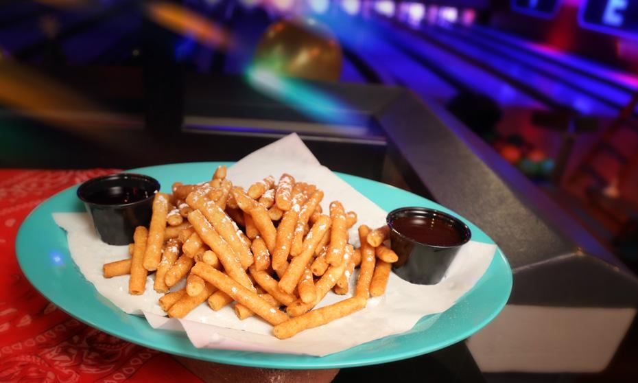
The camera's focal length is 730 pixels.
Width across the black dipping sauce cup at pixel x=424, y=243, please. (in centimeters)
Roughly 5.1 cm
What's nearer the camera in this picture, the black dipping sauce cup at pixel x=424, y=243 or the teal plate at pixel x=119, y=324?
The teal plate
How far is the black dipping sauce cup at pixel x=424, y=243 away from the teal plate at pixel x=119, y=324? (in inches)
Roughly 8.0 in
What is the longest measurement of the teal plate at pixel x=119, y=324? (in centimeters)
Roughly 29.2 cm
